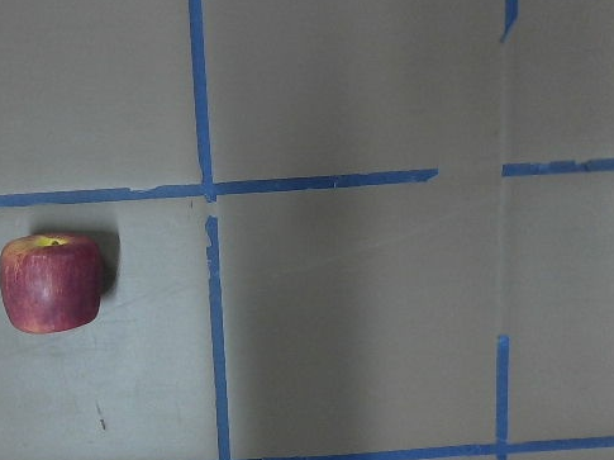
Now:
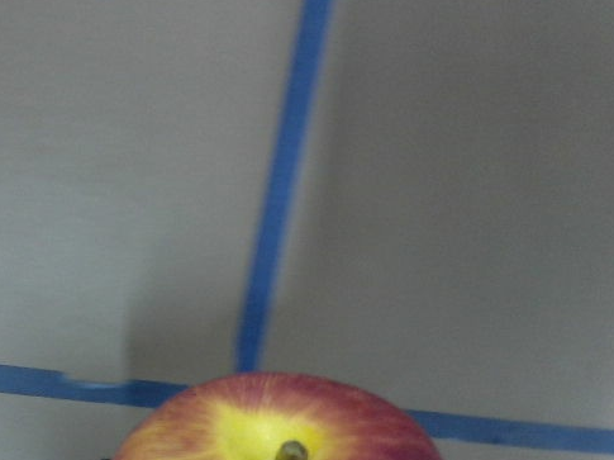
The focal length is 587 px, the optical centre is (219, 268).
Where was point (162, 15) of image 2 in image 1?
[139, 26]
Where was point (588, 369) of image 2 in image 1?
[365, 146]
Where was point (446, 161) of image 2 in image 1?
[275, 62]
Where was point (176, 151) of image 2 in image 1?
[156, 82]
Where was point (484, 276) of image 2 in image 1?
[304, 111]
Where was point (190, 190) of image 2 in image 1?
[165, 98]
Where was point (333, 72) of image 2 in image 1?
[216, 34]
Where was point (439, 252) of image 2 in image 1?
[281, 104]
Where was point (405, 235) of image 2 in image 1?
[264, 99]
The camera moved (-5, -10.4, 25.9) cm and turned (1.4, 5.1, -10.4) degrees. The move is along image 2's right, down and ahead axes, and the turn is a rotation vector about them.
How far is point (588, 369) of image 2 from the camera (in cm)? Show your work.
Match in image 1: (365, 146)
Lens distortion: small
Corrected for the turn = (365, 146) rotated by (-1.4, -5.1, 10.4) degrees = (328, 186)
Shift in x = 328 − 588 = -260 px
Pixels from centre = 328 − 219 = 109 px
Depth = (focal length × move right − pixels from centre × move ahead) / shift = (587 × (-5) − 109 × 25.9) / (-260) = (-2935 − 2823.1) / (-260) = -5758.1 / (-260) = 22.1 cm
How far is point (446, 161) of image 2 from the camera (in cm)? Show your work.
Match in image 1: (275, 62)
Lens distortion: small
Corrected for the turn = (275, 62) rotated by (-1.4, -5.1, 10.4) degrees = (257, 88)
Shift in x = 257 − 446 = -189 px
Pixels from centre = 257 − 219 = 38 px
Depth = (focal length × move right − pixels from centre × move ahead) / shift = (587 × (-5) − 38 × 25.9) / (-189) = (-2935 − 984.2) / (-189) = -3919.2 / (-189) = 20.7 cm
